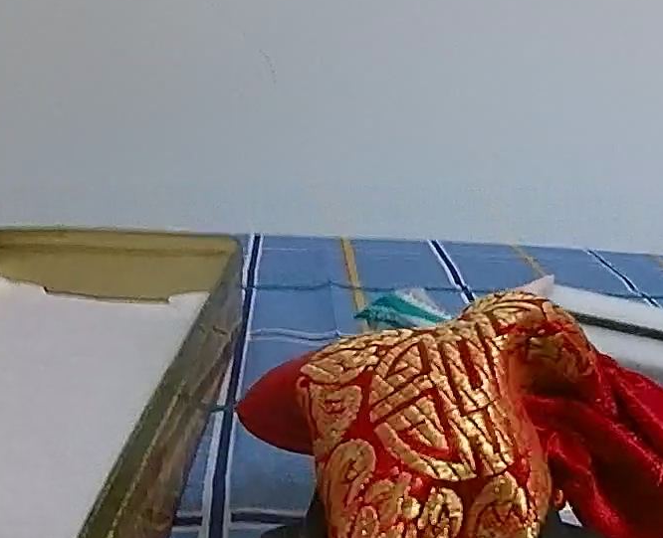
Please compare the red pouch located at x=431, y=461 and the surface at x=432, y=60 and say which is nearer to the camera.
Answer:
Of the red pouch located at x=431, y=461 and the surface at x=432, y=60, the lower depth value goes to the red pouch located at x=431, y=461.
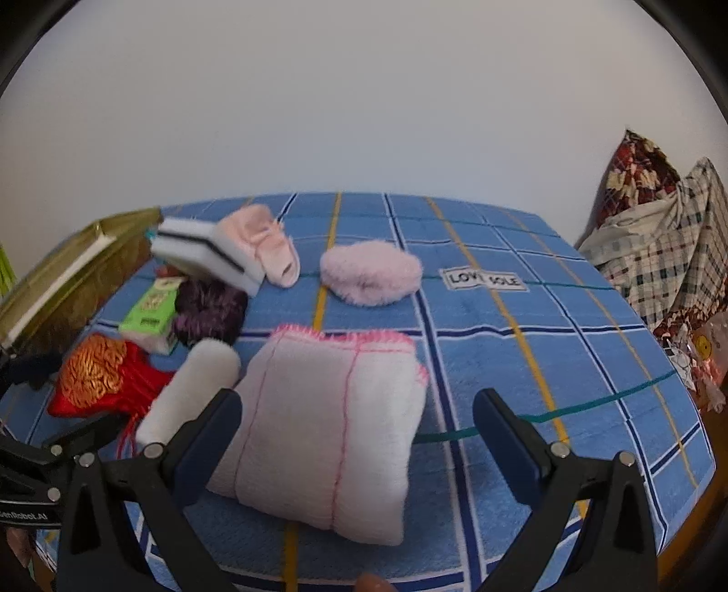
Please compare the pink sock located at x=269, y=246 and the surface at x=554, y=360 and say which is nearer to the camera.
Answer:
Of the pink sock located at x=269, y=246 and the surface at x=554, y=360, the lower depth value goes to the surface at x=554, y=360.
